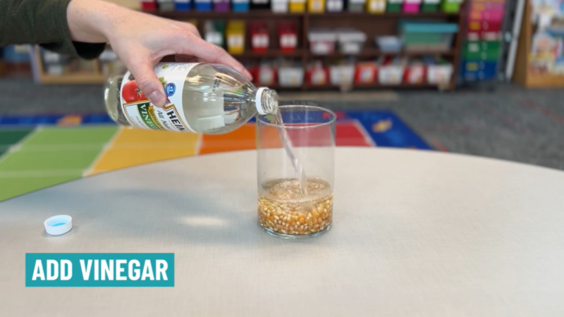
> Find the distance between the clear glass cup at 285,173 and the camera. Reply in plain English.
Roughly 0.942m from the viewpoint.
> How far away from the viewer does the surface at 169,222 sit? Reply in plain English.
Somewhere near 0.927m.
> need distance the surface at 212,56 to the vinegar bottle at 190,99
Reply in plain English.
They're about 0.074m apart.
> distance from the clear glass cup at 285,173 to the surface at 169,222? Reply in plain English.
That's roughly 0.152m.
> For this image, determine the depth of the vinegar bottle at 190,99. Reply in plain English.
That's 0.904m.
> What's the length of the vector from the surface at 218,84 to the surface at 479,268? Reply in plain English.
approx 0.369m
